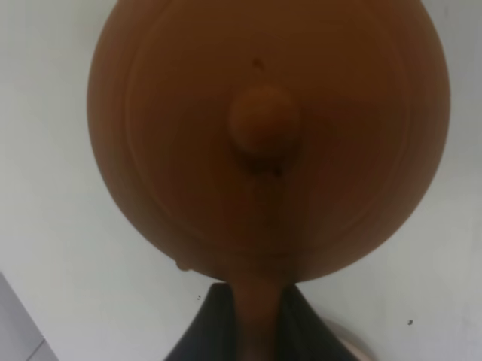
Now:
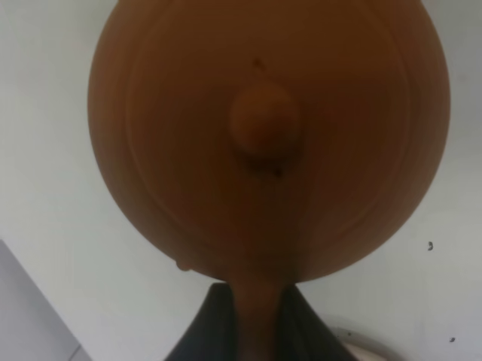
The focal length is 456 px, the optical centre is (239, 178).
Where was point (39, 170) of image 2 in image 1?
[12, 144]
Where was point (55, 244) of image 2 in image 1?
[23, 222]
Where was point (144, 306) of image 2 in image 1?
[111, 290]
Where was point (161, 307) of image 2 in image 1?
[128, 292]
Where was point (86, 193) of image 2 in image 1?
[60, 170]
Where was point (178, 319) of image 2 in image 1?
[145, 303]
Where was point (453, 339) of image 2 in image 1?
[410, 322]
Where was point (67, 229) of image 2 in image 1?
[37, 207]
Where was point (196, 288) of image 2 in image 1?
[165, 270]
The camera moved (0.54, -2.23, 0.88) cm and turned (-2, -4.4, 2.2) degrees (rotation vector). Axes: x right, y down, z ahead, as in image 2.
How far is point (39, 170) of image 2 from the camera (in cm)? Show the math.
In image 1: (12, 144)
Lens distortion: small
With the camera's turn undone = (12, 144) rotated by (2, 4.4, -2.2) degrees = (52, 137)
Shift in y = 137 − 170 = -33 px
Pixels from centre = 137 − 178 = -41 px
Depth = (focal length × move down − pixels from centre × move ahead) ÷ shift = (456 × (-2.23) − (-41) × 0.88) ÷ (-33) = (-1016.88 − (-36.08)) ÷ (-33) = -980.8 ÷ (-33) = 29.7 cm
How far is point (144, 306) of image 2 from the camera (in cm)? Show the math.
In image 1: (111, 290)
Lens distortion: small
With the camera's turn undone = (111, 290) rotated by (2, 4.4, -2.2) degrees = (153, 275)
Shift in y = 275 − 306 = -31 px
Pixels from centre = 275 − 178 = 97 px
Depth = (focal length × move down − pixels from centre × move ahead) ÷ shift = (456 × (-2.23) − 97 × 0.88) ÷ (-31) = (-1016.88 − 85.36) ÷ (-31) = -1102.24 ÷ (-31) = 35.6 cm
